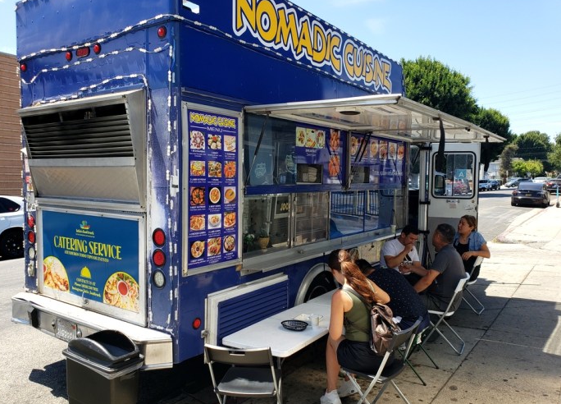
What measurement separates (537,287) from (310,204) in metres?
5.01

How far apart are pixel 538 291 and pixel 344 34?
5221mm

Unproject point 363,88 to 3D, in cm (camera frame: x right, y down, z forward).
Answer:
(103, -141, 579)

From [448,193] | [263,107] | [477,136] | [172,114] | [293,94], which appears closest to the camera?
[172,114]

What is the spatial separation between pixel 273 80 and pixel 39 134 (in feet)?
6.72

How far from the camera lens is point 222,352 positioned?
3.07 metres

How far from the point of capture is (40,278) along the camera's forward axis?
4.28m

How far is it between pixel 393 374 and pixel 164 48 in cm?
277

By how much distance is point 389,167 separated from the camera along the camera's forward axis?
663 cm

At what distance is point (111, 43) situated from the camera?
3543 mm

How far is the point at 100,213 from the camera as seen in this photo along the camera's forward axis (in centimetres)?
373

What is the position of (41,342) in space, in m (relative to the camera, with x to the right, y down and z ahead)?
(-2.58, 1.52, 5.05)

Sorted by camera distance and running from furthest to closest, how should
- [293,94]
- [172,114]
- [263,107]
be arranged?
[293,94], [263,107], [172,114]

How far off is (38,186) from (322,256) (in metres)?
2.78

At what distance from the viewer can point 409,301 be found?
375cm

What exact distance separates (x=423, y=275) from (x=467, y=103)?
2515cm

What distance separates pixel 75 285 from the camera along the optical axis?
3.97m

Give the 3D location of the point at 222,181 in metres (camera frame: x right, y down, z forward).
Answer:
(-0.44, -0.15, 3.59)

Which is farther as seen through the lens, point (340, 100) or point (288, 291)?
point (288, 291)

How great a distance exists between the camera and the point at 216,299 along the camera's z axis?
351 cm

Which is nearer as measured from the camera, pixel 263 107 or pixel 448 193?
pixel 263 107

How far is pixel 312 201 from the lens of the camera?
4912 mm

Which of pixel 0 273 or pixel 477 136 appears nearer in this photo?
pixel 477 136
